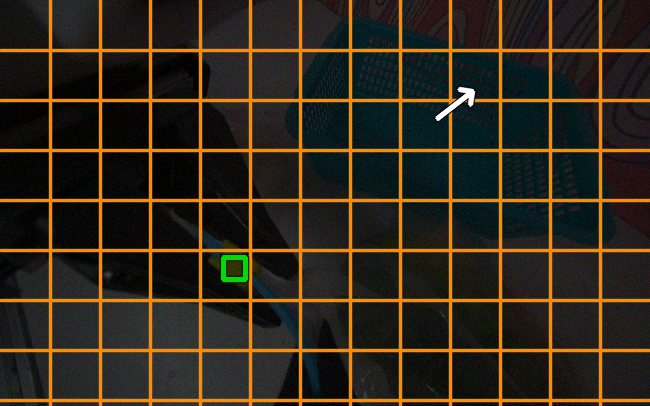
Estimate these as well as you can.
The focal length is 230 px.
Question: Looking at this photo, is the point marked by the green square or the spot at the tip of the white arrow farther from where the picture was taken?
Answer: The spot at the tip of the white arrow.

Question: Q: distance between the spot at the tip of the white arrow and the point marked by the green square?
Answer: 46.2 cm.

